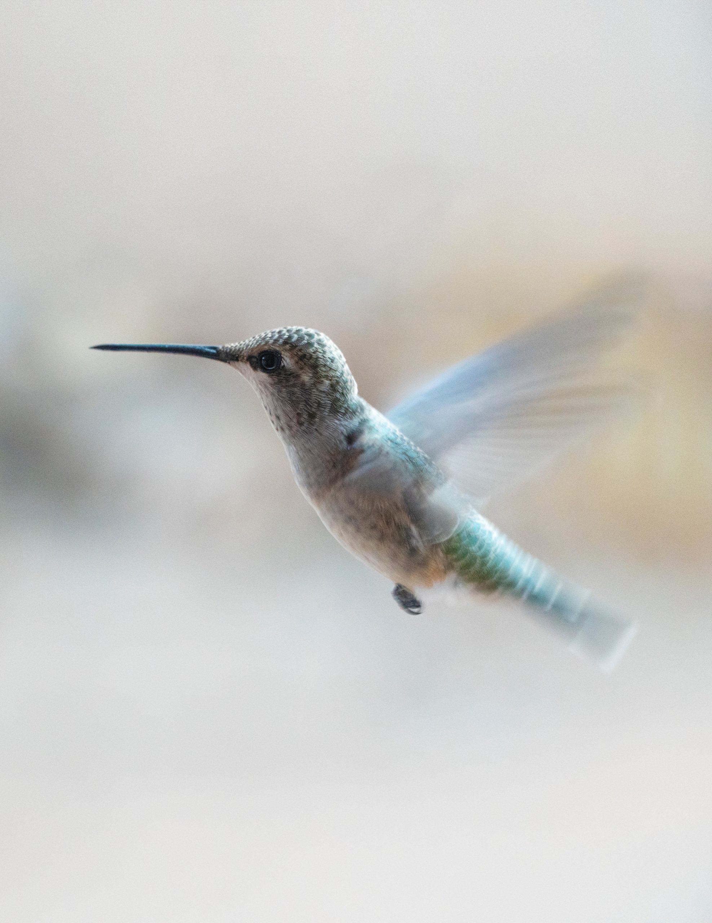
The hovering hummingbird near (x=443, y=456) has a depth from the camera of 17.9 cm.
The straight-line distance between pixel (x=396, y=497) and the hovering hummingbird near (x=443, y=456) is 1.0 cm.
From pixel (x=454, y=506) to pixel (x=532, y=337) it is 2.9 cm.
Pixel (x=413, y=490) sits 17.6 cm from the camera.
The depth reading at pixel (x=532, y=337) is 16.4 cm.
